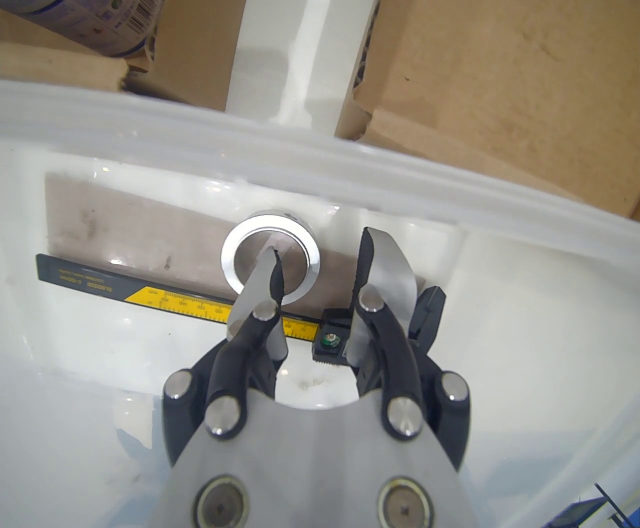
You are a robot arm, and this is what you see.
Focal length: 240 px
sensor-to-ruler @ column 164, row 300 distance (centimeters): 13.1
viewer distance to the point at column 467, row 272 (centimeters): 14.6
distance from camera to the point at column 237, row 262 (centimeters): 12.3
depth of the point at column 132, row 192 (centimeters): 11.6
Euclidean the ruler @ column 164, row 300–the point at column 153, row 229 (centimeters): 3.9
